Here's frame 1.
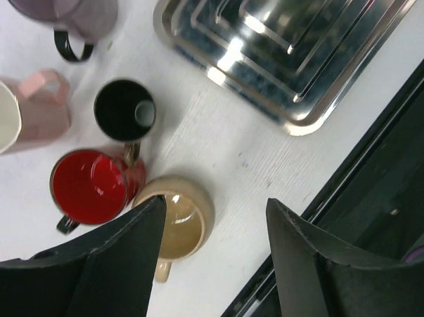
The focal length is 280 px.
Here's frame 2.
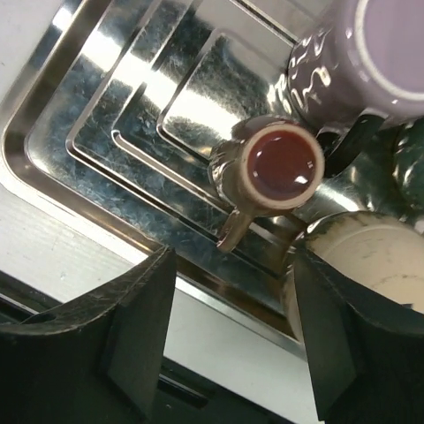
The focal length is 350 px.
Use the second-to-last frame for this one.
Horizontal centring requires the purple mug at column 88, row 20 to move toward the right.
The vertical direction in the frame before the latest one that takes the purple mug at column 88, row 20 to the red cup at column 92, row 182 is down.
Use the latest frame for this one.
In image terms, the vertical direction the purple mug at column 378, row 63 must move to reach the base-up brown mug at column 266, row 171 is down.
